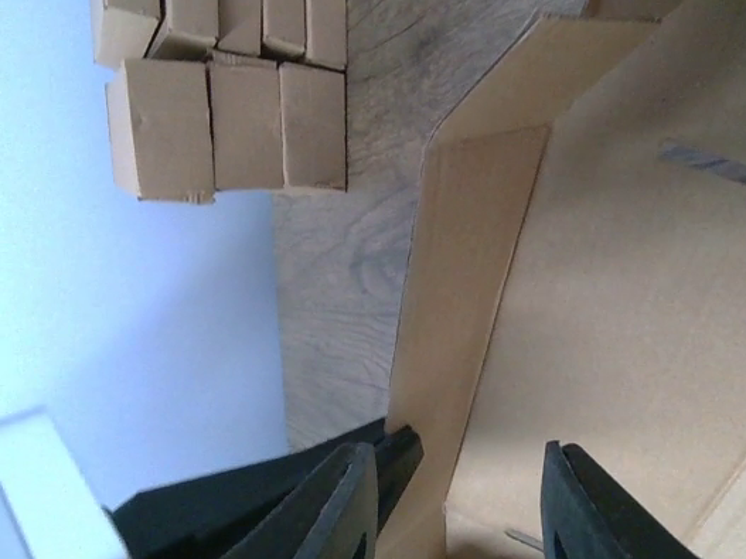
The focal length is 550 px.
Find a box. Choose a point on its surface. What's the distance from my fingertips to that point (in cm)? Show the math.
Where the fingertips would meet: pixel (459, 476), depth ≈ 9.5 cm
Box: pixel (159, 115), depth ≈ 37.4 cm
Ahead = object depth − fingertip depth = 37.4 − 9.5 = 27.9 cm
Right of the fingertips ≈ -20.0 cm
Down from the fingertips ≈ -14.5 cm
Total distance = √(ahead² + right² + down²) = √(27.9² + (-20.0)² + (-14.5)²) = 37.3 cm
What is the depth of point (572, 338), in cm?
17.9
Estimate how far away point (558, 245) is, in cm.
16.7
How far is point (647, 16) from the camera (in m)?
0.131
